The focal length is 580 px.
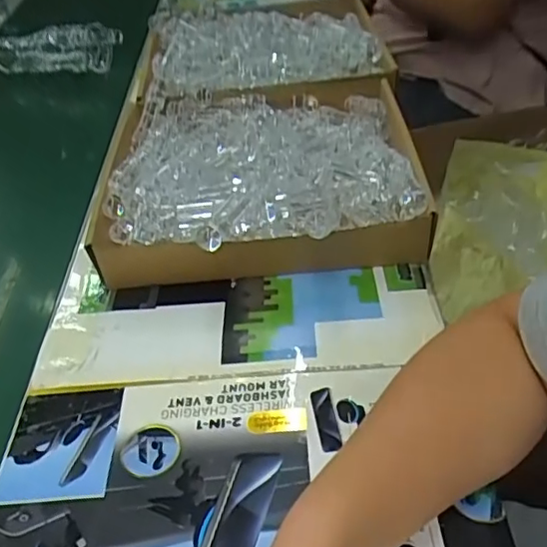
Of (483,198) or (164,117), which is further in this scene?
(483,198)

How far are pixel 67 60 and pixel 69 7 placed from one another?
0.270 metres

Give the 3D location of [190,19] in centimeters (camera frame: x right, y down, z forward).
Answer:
(-12.3, -37.5, 85.8)

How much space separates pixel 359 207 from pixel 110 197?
232 mm

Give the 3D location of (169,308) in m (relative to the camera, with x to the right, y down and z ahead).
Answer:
(-0.093, 0.031, 0.516)

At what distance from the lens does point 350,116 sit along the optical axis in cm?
65.5

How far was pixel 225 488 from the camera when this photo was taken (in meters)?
0.390

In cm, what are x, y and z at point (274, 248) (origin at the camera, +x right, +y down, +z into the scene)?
(0.1, -2.2, 50.4)

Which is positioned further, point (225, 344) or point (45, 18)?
point (45, 18)

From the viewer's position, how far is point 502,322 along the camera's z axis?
0.378 metres

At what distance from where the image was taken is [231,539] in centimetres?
36.4

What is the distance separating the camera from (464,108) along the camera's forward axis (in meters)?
0.968

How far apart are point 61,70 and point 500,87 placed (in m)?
0.697

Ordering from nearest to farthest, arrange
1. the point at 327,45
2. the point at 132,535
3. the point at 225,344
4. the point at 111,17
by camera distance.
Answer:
the point at 132,535 < the point at 225,344 < the point at 327,45 < the point at 111,17

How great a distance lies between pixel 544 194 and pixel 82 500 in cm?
72.7

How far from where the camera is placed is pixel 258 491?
1.265 ft

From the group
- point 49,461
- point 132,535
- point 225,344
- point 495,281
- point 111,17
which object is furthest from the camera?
point 111,17

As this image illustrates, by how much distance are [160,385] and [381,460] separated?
198 mm

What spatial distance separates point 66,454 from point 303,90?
1.607 ft

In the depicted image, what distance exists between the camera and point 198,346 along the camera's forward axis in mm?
482

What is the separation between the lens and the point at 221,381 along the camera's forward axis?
45.5 centimetres

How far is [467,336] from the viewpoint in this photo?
370 millimetres

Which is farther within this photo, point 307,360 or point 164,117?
point 164,117
